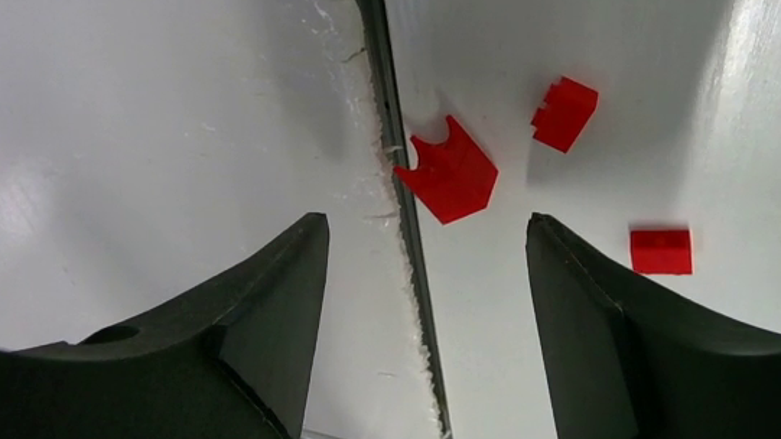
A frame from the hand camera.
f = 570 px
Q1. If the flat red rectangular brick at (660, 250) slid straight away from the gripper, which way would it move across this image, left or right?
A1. Right.

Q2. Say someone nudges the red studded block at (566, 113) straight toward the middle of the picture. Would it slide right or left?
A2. Left.

